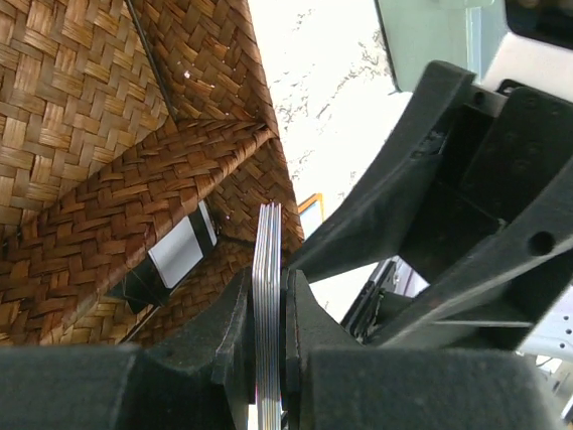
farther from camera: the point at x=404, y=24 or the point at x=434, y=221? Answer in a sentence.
Of the point at x=404, y=24 and the point at x=434, y=221, the one farther from the camera is the point at x=404, y=24.

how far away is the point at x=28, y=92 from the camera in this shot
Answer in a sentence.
In camera coordinates, the point at x=28, y=92 has a depth of 17.8cm.

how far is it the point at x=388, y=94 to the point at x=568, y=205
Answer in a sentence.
The estimated distance from the point at x=568, y=205 to the point at x=388, y=94 is 49.1cm.

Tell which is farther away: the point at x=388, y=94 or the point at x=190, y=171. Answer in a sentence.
From the camera's viewpoint, the farther of the point at x=388, y=94 and the point at x=190, y=171 is the point at x=388, y=94.

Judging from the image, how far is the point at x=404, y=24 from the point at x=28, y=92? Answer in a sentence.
The real-world distance between the point at x=404, y=24 and the point at x=28, y=92 is approximately 46.4cm.

